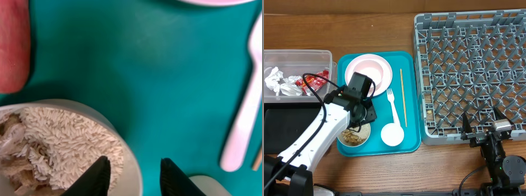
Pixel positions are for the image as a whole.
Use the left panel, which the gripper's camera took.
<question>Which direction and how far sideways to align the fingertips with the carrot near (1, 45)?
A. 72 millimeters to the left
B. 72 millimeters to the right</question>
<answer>A</answer>
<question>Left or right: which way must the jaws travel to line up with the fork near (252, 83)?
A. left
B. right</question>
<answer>B</answer>
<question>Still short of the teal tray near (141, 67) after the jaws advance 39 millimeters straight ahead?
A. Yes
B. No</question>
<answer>A</answer>
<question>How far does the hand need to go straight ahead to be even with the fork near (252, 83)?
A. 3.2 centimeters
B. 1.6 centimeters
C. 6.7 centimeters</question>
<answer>C</answer>
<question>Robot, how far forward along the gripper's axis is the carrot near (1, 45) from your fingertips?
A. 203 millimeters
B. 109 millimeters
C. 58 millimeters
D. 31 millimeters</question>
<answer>D</answer>
